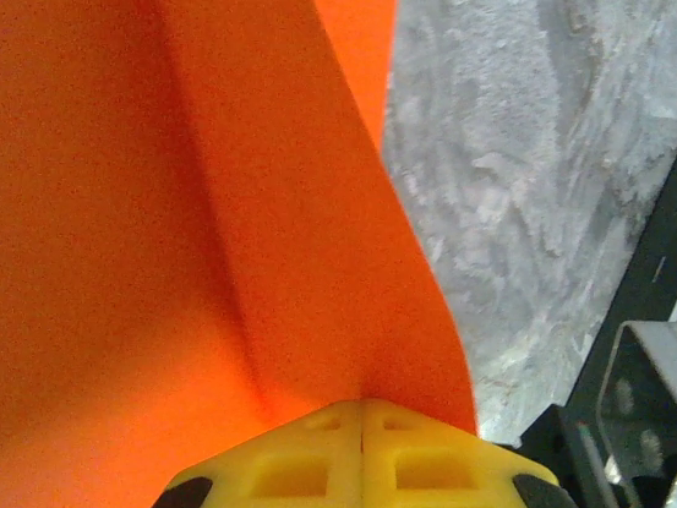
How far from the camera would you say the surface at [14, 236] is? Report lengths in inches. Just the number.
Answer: 3.0
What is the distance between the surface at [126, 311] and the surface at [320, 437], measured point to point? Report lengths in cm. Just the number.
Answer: 4.5
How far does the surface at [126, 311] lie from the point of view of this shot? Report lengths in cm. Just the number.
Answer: 9.3
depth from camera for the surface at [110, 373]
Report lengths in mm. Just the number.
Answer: 94
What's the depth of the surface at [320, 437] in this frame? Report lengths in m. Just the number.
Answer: 0.075
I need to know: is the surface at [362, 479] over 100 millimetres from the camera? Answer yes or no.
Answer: No.
